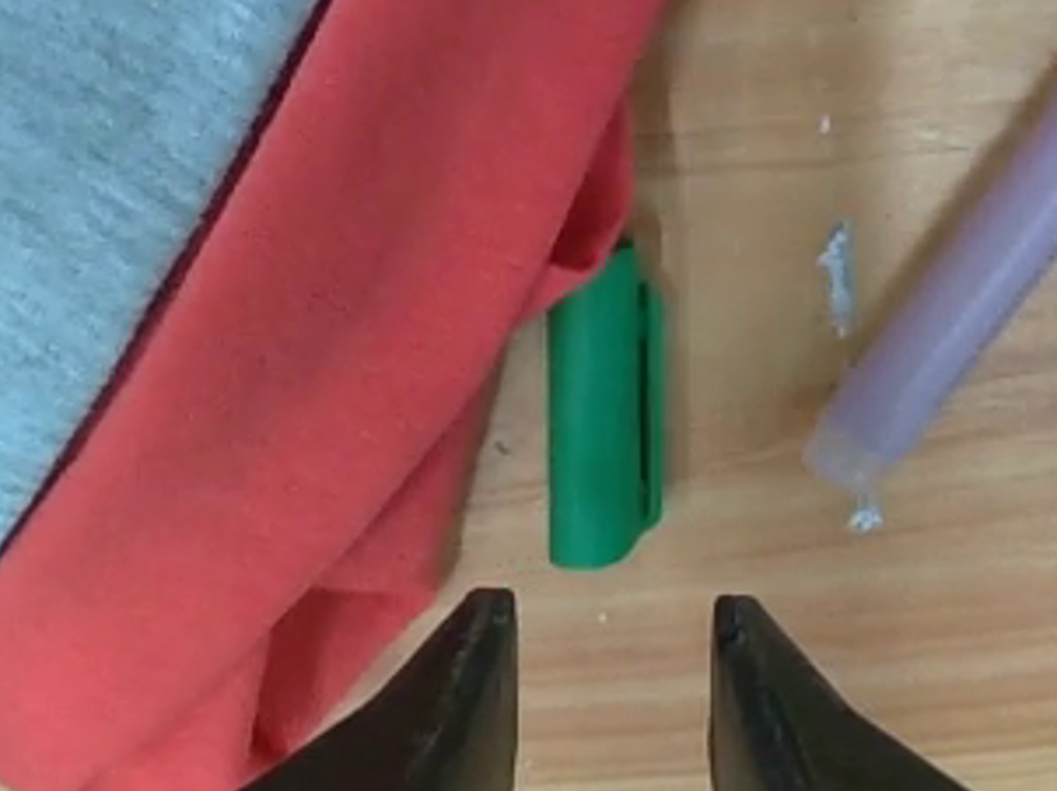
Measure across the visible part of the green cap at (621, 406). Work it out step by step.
Physical size ~ 1.4 cm
Edges: (551, 406), (663, 406)
Size in pixels = 663 - 551 = 112 px
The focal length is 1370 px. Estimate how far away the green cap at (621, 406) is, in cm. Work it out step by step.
Depth = focal length * physical size / size in pixels = 1370 * 1.4 / 112 = 17.1 cm
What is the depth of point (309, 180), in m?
0.132
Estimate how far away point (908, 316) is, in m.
0.160
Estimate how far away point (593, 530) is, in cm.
17.1
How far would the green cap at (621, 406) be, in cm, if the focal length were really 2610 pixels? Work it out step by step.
Depth = focal length * physical size / size in pixels = 2610 * 1.4 / 112 = 32.6 cm
